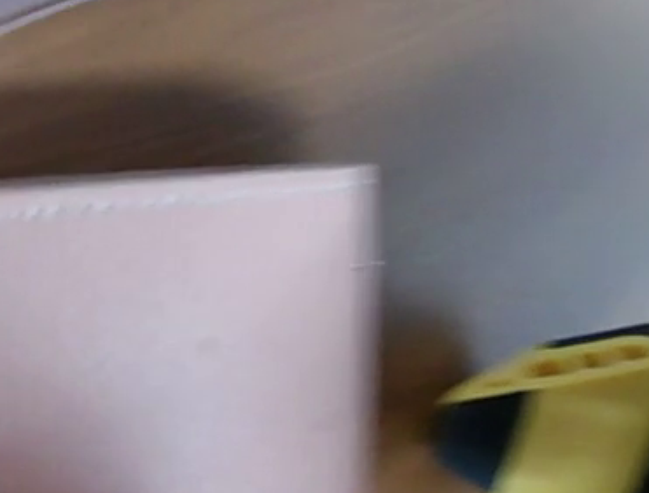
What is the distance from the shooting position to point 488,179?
0.587 feet

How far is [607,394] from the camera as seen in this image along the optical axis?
6.20 inches

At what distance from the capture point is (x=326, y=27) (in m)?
0.138

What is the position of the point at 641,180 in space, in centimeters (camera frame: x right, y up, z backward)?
(12.2, 2.5, -26.0)

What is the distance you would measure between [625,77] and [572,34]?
4.6 cm

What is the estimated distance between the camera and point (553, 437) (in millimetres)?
161

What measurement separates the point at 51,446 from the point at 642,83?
0.256 metres

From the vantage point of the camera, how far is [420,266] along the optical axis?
6.30 inches

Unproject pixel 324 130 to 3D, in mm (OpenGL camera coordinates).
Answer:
(0, 22, -138)

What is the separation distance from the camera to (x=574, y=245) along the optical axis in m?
0.217

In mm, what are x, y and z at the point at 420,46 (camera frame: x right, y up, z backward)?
(22, 44, -158)

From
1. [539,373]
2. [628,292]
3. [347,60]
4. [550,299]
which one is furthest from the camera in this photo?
[628,292]

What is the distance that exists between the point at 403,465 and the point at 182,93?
0.313 feet

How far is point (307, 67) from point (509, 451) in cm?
9.6

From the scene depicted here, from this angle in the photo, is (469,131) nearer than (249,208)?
No

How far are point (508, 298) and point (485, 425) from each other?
0.040 metres

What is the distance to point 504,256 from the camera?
0.611 feet

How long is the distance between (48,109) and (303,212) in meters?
0.042

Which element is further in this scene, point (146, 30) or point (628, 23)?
point (628, 23)

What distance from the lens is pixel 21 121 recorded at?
0.096 m

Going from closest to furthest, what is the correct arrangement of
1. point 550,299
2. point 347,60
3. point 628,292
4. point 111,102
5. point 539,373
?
point 111,102
point 347,60
point 539,373
point 550,299
point 628,292

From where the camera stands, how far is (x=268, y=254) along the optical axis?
0.365 ft

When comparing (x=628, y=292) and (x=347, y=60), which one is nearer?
(x=347, y=60)
